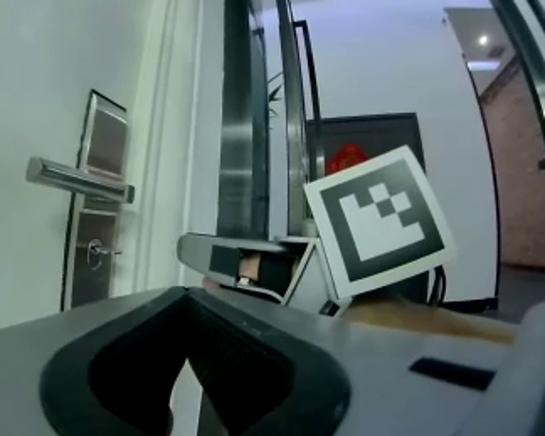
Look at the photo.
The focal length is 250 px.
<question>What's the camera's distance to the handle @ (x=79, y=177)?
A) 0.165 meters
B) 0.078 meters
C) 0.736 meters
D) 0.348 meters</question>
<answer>A) 0.165 meters</answer>
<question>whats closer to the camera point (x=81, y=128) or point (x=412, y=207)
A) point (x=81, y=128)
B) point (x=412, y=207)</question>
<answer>B) point (x=412, y=207)</answer>
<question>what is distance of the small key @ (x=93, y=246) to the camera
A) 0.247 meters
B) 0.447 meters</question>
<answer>A) 0.247 meters</answer>
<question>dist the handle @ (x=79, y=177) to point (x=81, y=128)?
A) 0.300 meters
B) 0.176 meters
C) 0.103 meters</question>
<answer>C) 0.103 meters</answer>
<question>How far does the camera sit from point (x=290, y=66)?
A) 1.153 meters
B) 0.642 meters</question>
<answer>B) 0.642 meters</answer>
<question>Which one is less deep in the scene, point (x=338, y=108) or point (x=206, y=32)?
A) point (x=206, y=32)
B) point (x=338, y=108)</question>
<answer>A) point (x=206, y=32)</answer>
